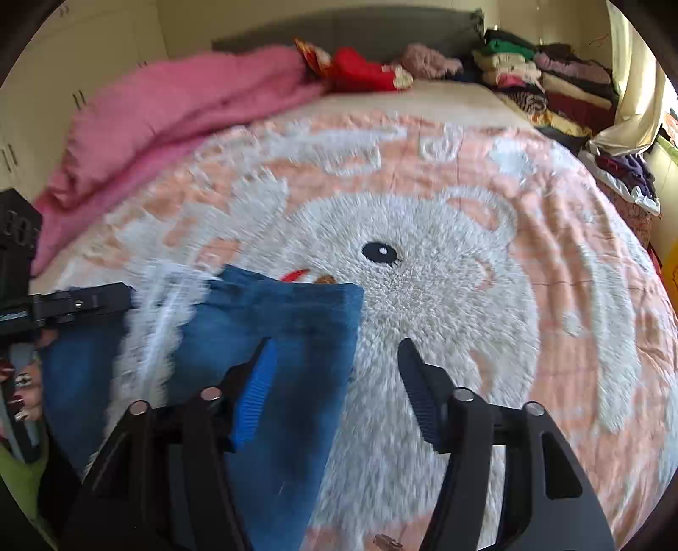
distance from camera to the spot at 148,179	499mm.
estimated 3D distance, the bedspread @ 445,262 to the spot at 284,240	143mm.
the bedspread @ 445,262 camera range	196mm.
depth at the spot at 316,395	127mm.
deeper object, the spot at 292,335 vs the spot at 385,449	The spot at 292,335.
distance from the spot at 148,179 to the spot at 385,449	720mm.
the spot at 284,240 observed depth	235mm.
